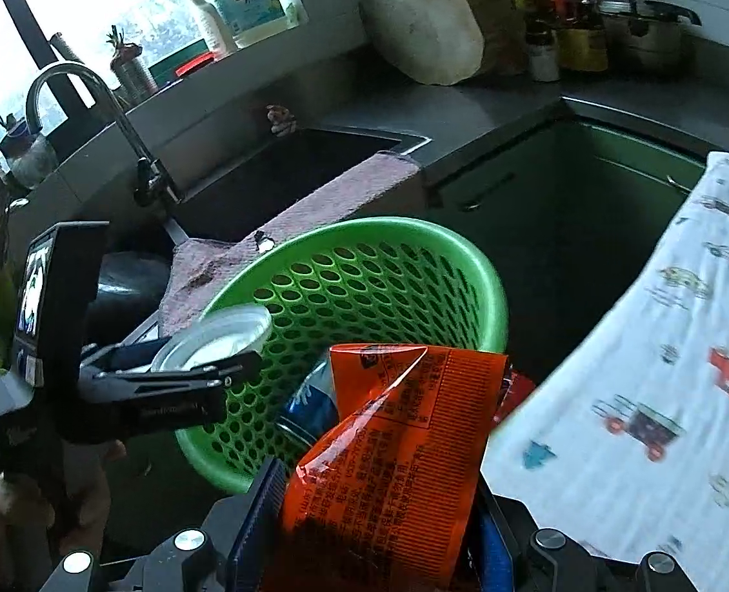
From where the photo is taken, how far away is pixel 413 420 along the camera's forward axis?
9.2 cm

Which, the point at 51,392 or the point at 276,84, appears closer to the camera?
the point at 51,392

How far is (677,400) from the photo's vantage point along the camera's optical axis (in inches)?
6.88

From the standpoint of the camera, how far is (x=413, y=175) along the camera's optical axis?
48.3cm

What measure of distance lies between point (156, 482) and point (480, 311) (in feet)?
1.435

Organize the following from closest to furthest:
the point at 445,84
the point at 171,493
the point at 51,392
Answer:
1. the point at 51,392
2. the point at 171,493
3. the point at 445,84

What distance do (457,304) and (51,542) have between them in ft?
1.150

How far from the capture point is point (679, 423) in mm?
165

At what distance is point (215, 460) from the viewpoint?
23.7 cm

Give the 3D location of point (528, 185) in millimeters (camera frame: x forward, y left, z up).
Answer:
(629, -278, 200)

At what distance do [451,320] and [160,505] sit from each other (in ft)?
1.441

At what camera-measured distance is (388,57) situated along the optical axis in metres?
0.854

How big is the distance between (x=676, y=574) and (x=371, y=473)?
2.97 inches

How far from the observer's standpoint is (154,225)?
29.48 inches

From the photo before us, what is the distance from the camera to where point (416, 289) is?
391mm

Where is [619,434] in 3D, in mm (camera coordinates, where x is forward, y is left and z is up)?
(176, -141, -70)

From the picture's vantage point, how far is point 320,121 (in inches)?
31.52

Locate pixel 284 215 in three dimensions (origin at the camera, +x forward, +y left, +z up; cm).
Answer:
(49.7, 10.1, 10.5)

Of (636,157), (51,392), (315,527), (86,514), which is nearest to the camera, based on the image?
(315,527)

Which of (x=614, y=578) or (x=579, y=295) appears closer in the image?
(x=614, y=578)

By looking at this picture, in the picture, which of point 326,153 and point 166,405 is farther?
point 326,153

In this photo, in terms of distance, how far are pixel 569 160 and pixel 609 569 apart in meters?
0.763

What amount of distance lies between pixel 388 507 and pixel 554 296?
0.848 m
